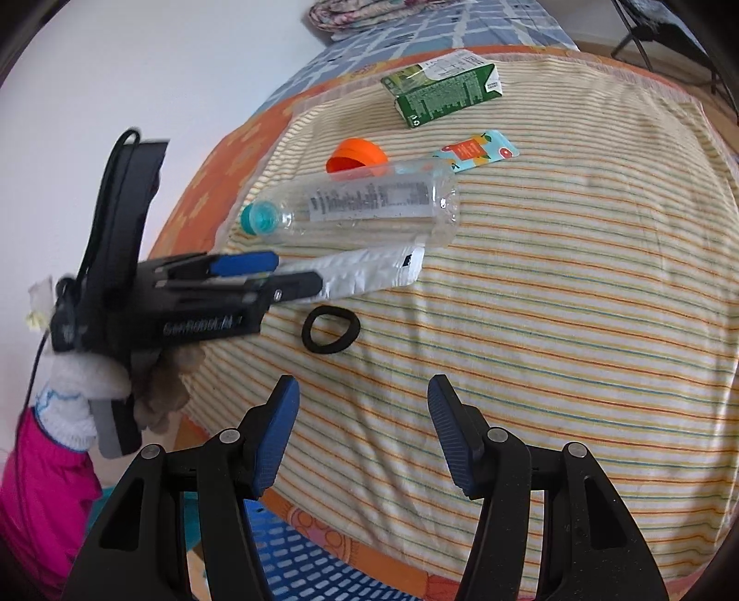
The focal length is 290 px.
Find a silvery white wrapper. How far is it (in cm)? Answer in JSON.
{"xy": [364, 273], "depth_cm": 16.3}
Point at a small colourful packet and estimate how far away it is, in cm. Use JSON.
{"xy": [475, 150], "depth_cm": 18.0}
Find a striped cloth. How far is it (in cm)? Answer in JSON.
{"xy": [554, 301], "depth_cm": 12.7}
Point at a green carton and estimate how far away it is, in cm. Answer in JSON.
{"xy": [443, 93], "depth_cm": 19.7}
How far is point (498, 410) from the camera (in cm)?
12.2
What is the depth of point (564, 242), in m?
0.133
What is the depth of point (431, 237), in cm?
17.3
